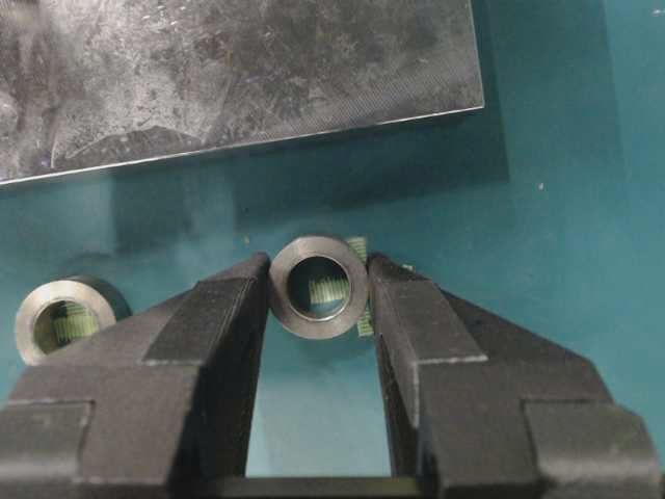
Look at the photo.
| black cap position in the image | not in view |
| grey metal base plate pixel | (240, 73) |
